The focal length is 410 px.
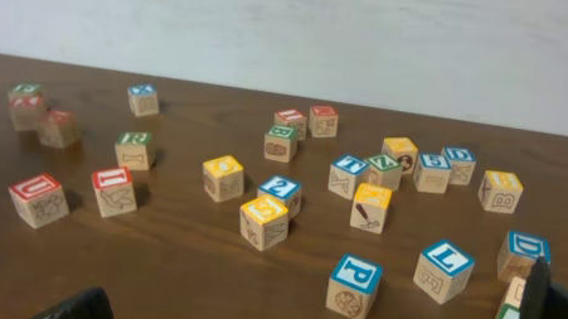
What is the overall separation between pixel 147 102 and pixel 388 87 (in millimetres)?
333

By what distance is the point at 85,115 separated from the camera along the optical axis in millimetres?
542

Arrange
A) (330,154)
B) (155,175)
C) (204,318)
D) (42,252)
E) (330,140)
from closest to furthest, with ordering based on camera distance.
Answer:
(204,318) < (42,252) < (155,175) < (330,154) < (330,140)

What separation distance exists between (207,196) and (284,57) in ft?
0.94

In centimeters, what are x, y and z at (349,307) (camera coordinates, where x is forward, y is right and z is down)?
(28.2, 4.7, 10.4)

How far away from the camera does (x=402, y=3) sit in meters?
0.54

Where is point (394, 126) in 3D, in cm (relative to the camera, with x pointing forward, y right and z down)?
(55.7, 15.4, -4.5)

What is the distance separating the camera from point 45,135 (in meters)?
0.47

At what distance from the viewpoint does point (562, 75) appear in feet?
1.72

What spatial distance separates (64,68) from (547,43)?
28.19 inches

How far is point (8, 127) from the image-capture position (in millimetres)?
506

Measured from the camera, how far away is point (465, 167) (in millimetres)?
426

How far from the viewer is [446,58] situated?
0.55 meters

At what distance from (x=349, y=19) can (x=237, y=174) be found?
0.30 m

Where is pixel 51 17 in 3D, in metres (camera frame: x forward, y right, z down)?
(0.675, -0.364, -0.223)

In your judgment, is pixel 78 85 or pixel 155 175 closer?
pixel 155 175

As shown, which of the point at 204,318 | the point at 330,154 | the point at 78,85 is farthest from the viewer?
the point at 78,85

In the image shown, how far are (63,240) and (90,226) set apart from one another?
0.02m

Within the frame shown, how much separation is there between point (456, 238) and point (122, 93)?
19.27 inches

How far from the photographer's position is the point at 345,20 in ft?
1.85

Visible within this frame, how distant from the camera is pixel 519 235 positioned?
0.32 m

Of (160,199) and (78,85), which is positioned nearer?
(160,199)
